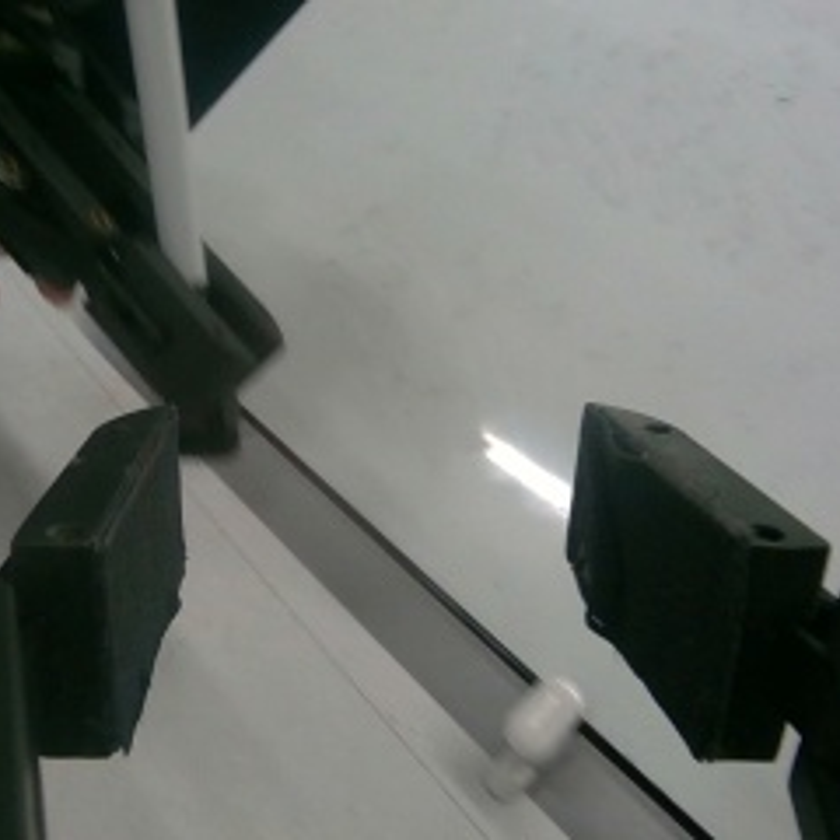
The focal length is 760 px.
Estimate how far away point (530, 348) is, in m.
0.245
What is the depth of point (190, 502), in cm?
28.6
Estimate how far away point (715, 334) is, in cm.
22.2
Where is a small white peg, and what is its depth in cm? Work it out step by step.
Pixel: (540, 726)
Edge pixels: (506, 723), (560, 755)
Apparent size = sqrt((560 - 506)^2 + (755 - 723)^2) = 63 px
Real size ≈ 1.5 cm
Depth = focal length * real size / apparent size = 760 * 1.5 / 63 = 18.1 cm
